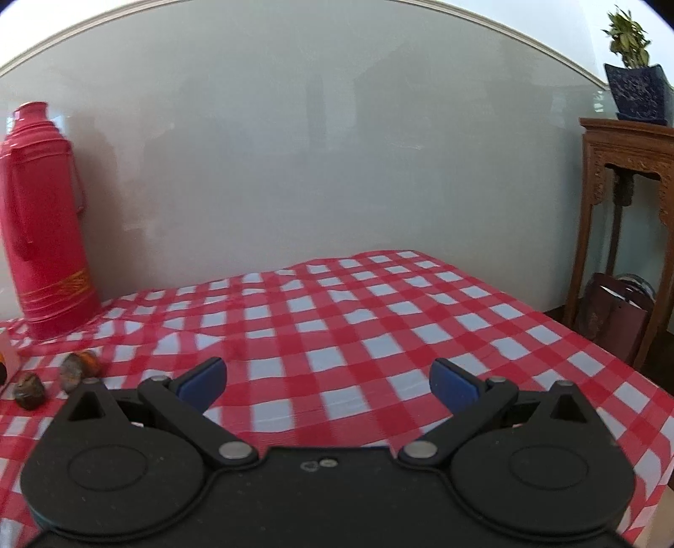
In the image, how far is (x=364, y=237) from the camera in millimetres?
561

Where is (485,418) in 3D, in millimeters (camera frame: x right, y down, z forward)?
(38, 33, 66)

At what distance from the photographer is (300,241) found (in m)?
0.535

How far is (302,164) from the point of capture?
0.493 meters

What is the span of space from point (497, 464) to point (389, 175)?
0.546 m

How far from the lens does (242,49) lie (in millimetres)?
397

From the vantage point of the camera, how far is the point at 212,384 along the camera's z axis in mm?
112

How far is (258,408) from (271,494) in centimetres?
19.1

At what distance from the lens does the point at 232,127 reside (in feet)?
1.453

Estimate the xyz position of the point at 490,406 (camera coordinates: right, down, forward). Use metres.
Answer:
(0.043, 0.032, 0.071)

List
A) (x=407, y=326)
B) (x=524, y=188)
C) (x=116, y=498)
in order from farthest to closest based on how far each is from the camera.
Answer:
(x=524, y=188)
(x=407, y=326)
(x=116, y=498)

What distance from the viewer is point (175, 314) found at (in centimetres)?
37.7

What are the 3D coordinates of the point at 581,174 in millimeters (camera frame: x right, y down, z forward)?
(756, -335, 666)

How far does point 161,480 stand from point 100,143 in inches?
22.15

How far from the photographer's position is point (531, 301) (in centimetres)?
74.4

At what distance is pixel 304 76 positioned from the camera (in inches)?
17.35

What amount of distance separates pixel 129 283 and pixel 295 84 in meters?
0.443

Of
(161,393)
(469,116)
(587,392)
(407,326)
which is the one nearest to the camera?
(161,393)

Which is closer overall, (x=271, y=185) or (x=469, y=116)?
(x=271, y=185)

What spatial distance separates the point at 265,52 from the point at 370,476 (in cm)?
56.5

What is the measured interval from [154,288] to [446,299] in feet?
1.524

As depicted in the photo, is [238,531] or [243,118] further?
[243,118]

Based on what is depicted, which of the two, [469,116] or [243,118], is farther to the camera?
[469,116]
